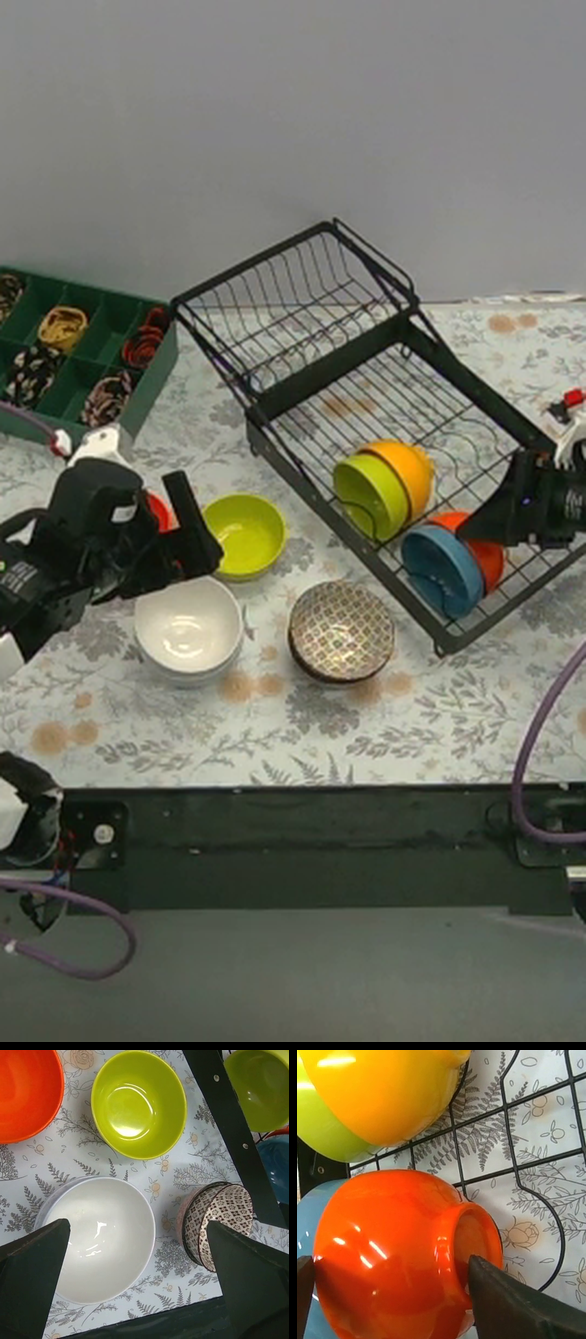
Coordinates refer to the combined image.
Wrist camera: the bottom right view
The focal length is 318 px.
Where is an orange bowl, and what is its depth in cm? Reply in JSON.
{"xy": [387, 1259], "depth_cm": 12.7}
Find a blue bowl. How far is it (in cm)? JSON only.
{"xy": [299, 1227], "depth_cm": 15.6}
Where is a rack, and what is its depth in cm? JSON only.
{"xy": [545, 1160], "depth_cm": 19.1}
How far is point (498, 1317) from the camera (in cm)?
10.6
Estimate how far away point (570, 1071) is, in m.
0.18
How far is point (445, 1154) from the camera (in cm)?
23.8
